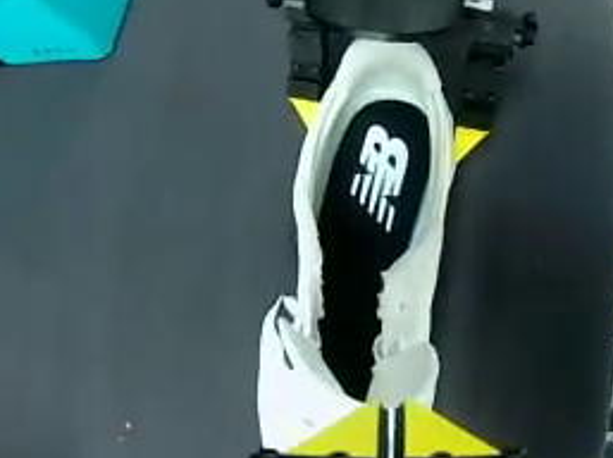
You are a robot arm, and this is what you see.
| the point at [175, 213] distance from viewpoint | 14.3 inches |
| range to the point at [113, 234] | 14.6 inches |
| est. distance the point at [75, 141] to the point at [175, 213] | 4.7 inches |
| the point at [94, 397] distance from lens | 14.2 inches |
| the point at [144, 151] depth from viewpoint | 14.7 inches |
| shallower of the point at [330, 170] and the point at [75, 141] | the point at [330, 170] |
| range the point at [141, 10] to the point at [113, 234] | 7.5 inches |
